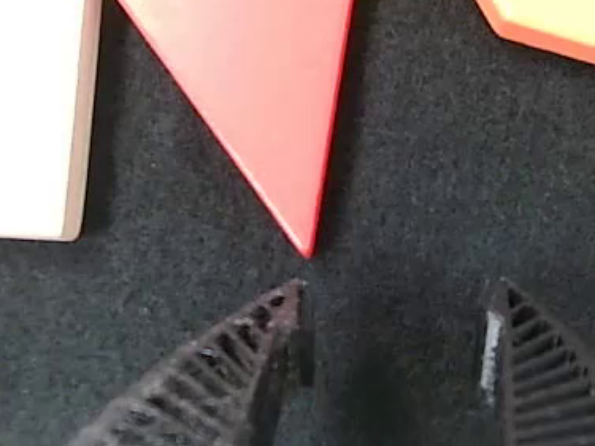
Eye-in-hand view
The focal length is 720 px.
Operator: Depth to the point at (338, 419), please.
Robot: About 14.5 cm.
Operator: distance from camera to the point at (583, 116)?
Robot: About 14.7 cm.
Operator: How far off is the point at (214, 183) from the point at (18, 134)?
Robot: About 3.9 cm.
Operator: What distance is there between the point at (443, 227) and the point at (5, 269)?
Robot: About 8.8 cm.
Operator: How far is the point at (387, 137) from me, looking through this camera?
Robot: About 14.9 cm.
Operator: Checking: how far is the point at (5, 269) from my camera right now?
Robot: About 15.0 cm.
Operator: The point at (583, 116) is how far from the point at (338, 419)?
Robot: About 8.0 cm.
